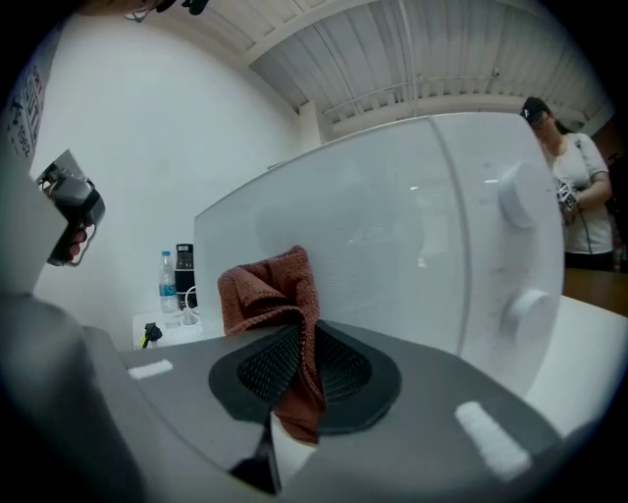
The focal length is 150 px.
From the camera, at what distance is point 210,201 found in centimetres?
64.0

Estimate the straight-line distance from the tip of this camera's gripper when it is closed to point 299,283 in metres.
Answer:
0.027

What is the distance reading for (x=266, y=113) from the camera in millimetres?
1033

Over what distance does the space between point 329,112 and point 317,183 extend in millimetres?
2448

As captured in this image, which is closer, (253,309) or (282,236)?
(253,309)

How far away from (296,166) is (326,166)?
0.088ft

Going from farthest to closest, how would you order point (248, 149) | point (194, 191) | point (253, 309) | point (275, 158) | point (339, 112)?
point (339, 112), point (275, 158), point (248, 149), point (194, 191), point (253, 309)

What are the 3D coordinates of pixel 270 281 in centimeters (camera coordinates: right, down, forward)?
(-3.4, 2.7, 11.4)

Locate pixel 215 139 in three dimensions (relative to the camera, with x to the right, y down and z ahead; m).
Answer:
(-0.560, -0.621, 0.652)

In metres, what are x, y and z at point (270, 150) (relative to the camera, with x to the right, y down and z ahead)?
(-0.343, -0.788, 1.059)

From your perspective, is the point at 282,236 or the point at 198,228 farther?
the point at 198,228

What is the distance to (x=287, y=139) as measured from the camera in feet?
4.183

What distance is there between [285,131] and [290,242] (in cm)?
165.3

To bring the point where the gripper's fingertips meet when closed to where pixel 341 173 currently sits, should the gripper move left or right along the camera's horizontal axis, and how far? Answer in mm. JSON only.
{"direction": "right", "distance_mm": 28}

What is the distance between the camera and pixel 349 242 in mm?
97

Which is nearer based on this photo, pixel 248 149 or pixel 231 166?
pixel 231 166

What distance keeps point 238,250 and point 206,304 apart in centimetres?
14.5

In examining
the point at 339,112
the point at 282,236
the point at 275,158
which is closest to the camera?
the point at 282,236

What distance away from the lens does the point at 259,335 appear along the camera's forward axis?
80mm

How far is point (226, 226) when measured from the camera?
169 mm

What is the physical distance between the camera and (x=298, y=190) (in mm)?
114

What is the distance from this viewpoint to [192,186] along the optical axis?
0.561 meters

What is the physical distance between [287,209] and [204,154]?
33.99 inches

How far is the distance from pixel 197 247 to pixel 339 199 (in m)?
0.247

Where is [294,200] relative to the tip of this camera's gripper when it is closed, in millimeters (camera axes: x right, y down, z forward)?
(-7, -91, 10)

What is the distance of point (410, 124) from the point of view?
0.242ft
